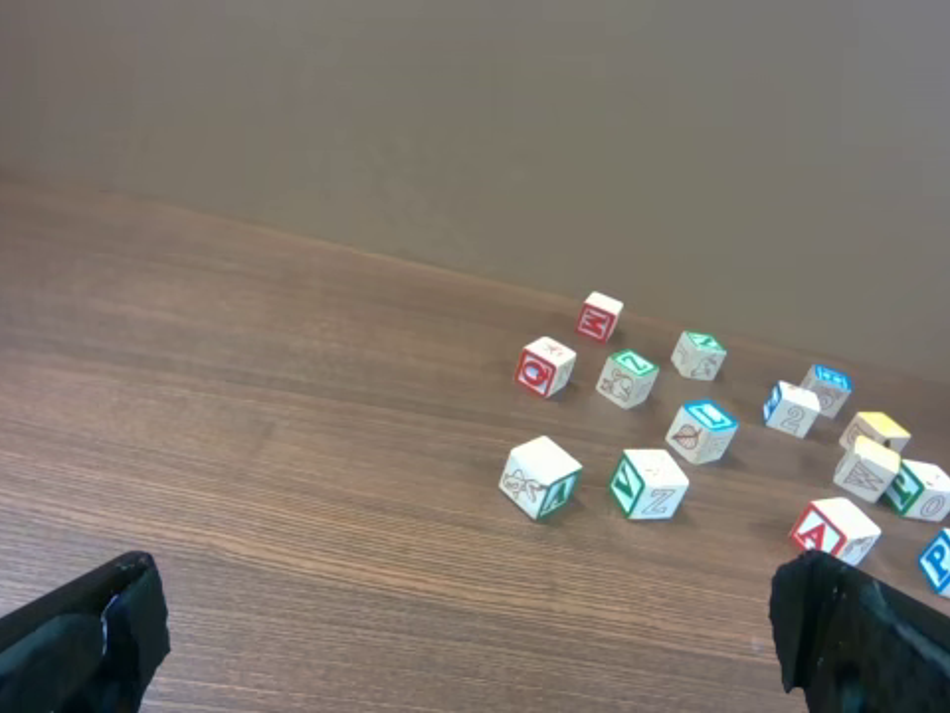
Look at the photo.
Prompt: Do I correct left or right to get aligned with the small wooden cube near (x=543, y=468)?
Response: Right.

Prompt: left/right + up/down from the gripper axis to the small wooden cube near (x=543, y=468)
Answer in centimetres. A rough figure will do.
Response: 3 centimetres right and 13 centimetres down.

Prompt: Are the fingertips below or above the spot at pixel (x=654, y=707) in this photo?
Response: Above.

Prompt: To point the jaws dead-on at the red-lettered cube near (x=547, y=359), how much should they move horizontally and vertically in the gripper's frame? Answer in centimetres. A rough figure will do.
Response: 5 centimetres right and 13 centimetres down.

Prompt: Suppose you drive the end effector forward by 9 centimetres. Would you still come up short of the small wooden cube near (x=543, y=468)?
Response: Yes.

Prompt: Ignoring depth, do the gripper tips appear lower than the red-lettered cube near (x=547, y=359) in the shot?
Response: Yes.

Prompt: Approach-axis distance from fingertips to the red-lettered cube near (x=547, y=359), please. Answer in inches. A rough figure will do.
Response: Around 13 inches.

